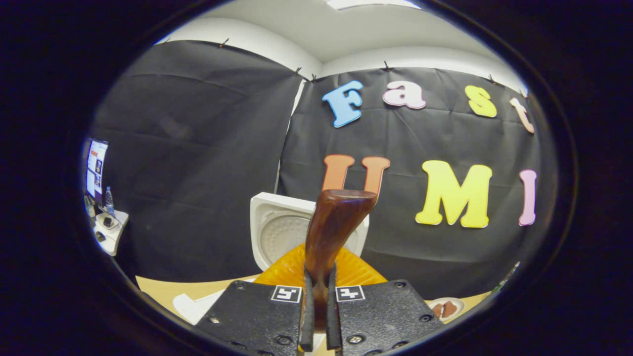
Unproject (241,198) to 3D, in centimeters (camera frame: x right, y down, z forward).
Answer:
(-46.6, 12.1, 88.5)

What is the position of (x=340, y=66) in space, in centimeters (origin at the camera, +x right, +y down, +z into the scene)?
(24.2, -133.8, 121.5)

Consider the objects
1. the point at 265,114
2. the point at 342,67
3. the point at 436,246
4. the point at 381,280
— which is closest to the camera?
the point at 381,280

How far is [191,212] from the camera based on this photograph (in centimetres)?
65.9

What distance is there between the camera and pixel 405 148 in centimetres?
62.7

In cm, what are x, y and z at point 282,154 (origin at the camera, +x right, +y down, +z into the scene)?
(-21.2, -18.3, 93.8)

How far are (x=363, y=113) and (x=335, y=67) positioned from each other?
1084 millimetres

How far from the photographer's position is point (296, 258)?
0.365ft

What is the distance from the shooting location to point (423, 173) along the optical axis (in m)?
0.573

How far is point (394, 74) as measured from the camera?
68.8cm

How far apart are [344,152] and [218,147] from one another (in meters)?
0.754

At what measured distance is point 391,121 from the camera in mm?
672

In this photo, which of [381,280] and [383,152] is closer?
[381,280]

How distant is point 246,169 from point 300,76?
3.400ft

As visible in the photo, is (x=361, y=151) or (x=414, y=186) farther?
(x=361, y=151)

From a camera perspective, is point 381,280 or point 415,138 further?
point 415,138

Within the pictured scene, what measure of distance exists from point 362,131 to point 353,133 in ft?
0.154

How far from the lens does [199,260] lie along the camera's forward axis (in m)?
0.602

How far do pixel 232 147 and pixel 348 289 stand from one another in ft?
3.419

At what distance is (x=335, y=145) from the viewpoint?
0.782 m

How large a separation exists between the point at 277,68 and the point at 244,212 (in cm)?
132.7

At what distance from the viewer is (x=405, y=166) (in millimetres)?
614

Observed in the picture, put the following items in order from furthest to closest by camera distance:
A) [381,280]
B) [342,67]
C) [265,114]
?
[342,67], [265,114], [381,280]
